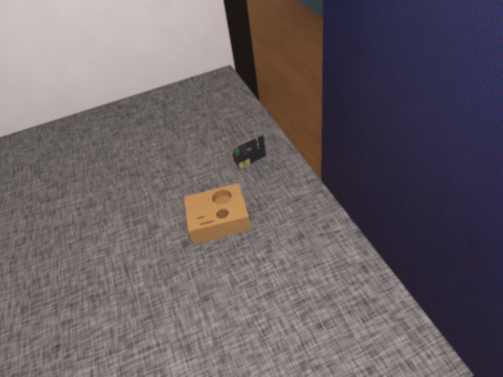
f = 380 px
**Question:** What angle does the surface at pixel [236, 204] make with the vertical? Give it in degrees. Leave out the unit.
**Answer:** 90

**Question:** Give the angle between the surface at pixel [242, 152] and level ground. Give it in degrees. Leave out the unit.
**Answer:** 90

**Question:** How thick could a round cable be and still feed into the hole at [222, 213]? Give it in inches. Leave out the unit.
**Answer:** 0.8

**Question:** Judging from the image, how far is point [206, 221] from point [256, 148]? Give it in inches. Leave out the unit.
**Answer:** 8.0

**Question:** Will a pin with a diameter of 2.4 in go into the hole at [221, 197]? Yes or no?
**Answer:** no

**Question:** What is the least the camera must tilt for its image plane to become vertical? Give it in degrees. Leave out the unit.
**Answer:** 46

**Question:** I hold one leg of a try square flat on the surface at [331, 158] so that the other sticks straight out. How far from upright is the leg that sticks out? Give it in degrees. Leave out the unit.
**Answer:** 90

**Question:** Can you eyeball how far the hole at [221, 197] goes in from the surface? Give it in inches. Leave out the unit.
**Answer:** 0.6

